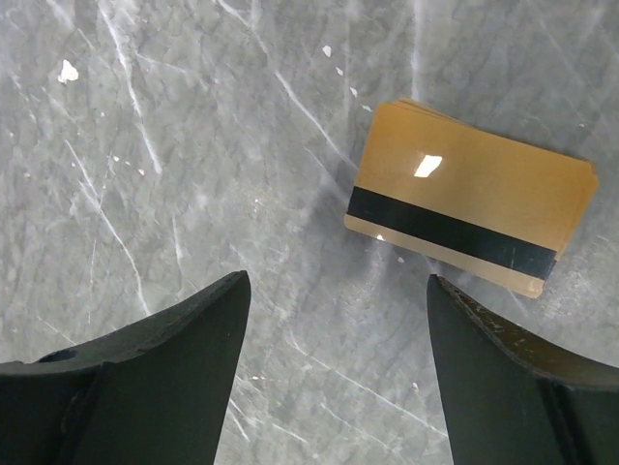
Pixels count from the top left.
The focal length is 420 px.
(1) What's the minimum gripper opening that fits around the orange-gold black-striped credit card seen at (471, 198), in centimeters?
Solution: Approximately 5.4 centimeters.
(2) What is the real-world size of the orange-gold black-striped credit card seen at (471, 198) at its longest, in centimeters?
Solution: close to 8.8 centimeters
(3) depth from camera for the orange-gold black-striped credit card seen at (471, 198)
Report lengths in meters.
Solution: It's 0.168 meters away.
